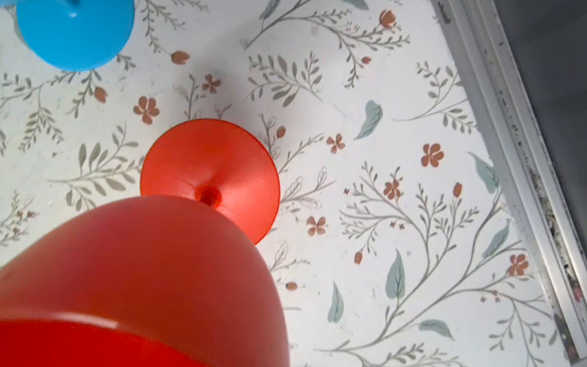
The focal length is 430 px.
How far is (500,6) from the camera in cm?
34.6

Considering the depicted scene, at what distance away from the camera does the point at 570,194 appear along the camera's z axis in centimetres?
35.0

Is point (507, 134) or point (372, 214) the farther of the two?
point (507, 134)

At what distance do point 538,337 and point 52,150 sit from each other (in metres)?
0.356

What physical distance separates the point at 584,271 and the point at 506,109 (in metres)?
0.147

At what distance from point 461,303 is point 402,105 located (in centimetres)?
13.7

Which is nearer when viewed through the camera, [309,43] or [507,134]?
[309,43]

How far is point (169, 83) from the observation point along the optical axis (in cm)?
28.9

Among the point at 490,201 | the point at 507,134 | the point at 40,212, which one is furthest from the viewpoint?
the point at 507,134

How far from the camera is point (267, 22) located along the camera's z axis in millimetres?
293

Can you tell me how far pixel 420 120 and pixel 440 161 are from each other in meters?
0.030

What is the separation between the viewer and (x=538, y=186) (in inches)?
13.91

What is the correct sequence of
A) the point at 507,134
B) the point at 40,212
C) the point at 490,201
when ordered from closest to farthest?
the point at 40,212 → the point at 490,201 → the point at 507,134

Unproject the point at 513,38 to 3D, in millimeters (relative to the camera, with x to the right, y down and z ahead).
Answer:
(176, -109, 345)

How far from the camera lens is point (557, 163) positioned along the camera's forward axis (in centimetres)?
35.1

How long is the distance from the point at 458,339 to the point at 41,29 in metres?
0.342

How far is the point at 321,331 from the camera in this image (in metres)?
0.297

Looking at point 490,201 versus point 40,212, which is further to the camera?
point 490,201

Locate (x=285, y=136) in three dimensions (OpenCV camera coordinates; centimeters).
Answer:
(-0.6, -3.0, 29.5)

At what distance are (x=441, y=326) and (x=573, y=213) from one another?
0.507ft

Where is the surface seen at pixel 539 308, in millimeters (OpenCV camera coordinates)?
(176, 84, 307)

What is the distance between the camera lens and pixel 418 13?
0.984 ft

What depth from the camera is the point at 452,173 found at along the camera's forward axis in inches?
11.90
